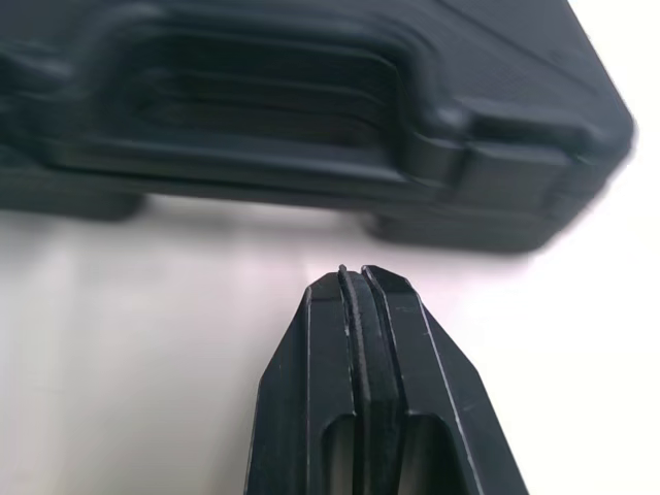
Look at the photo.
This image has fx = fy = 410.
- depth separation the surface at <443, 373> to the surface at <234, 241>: 77 mm
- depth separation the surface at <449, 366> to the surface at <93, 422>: 42 mm
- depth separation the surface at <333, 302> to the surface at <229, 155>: 31 mm
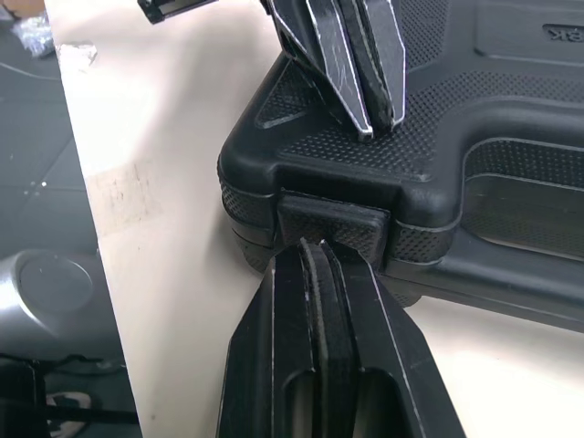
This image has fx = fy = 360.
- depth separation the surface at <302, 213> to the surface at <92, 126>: 109 mm
